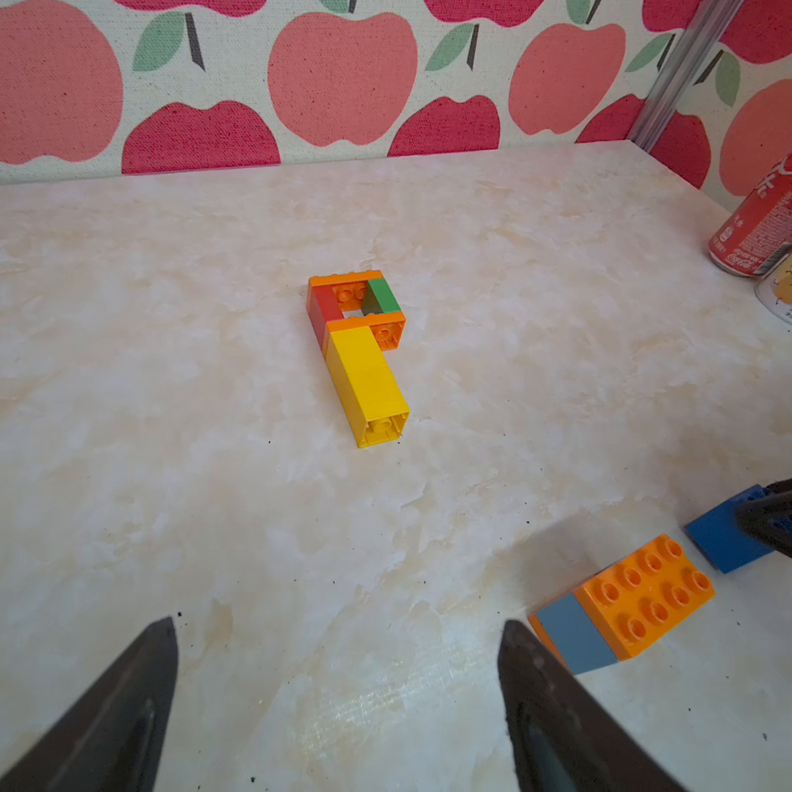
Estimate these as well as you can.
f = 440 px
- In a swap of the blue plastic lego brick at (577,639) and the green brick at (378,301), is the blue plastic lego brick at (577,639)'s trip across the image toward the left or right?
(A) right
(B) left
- B
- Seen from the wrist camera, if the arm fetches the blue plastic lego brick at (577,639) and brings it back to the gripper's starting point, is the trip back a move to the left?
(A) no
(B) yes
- B
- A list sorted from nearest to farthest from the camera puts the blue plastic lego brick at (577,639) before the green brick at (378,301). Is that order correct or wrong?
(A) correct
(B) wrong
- A
